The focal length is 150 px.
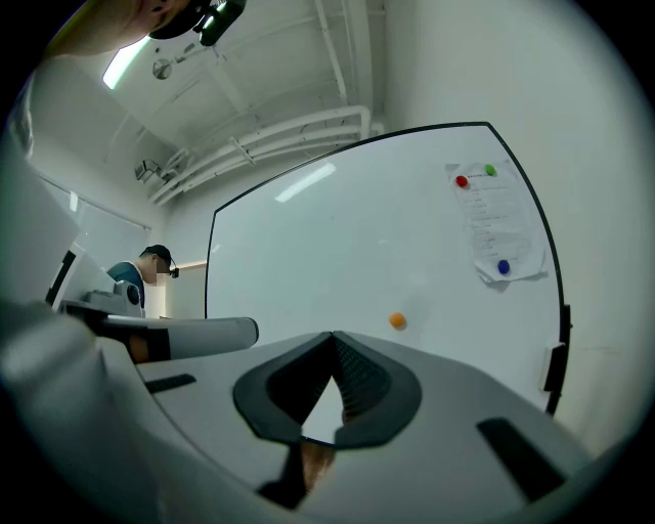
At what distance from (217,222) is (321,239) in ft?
1.928

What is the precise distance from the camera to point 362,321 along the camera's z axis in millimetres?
318

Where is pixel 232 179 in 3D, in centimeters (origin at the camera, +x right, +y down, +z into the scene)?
(-134.9, -110.3, 179.8)

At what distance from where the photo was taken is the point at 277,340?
15.27 inches

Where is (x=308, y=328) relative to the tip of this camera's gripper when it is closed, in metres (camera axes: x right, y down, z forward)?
(-0.046, 0.117, 0.254)

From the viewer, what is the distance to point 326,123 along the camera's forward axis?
1436 mm

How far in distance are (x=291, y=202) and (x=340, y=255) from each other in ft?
0.812

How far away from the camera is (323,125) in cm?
145.6

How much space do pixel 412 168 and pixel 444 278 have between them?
0.932ft

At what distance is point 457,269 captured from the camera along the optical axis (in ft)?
0.866

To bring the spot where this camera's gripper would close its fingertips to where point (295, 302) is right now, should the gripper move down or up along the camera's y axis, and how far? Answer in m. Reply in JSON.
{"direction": "down", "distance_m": 0.060}

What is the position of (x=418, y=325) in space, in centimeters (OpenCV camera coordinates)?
(17.8, 13.5, 27.4)

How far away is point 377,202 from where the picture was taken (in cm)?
35.9

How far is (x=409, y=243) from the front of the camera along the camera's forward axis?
1.029 feet

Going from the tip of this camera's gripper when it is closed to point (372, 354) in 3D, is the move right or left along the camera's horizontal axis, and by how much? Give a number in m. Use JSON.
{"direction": "right", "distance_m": 0.029}

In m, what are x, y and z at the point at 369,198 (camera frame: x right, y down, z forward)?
(0.100, -0.154, 0.369)

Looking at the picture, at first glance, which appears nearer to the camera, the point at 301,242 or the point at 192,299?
the point at 301,242

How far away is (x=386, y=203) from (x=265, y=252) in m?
0.376

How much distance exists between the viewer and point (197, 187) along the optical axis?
6.643 feet

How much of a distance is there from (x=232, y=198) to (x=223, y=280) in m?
1.706

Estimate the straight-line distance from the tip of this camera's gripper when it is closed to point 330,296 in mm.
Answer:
254

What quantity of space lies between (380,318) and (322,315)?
132mm

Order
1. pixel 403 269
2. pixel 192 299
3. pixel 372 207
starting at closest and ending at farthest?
pixel 403 269 < pixel 372 207 < pixel 192 299

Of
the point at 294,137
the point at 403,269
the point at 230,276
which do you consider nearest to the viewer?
the point at 403,269

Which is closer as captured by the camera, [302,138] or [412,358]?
[412,358]

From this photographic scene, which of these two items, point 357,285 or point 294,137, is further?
point 294,137

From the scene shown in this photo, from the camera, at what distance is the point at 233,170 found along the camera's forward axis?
1.829 metres
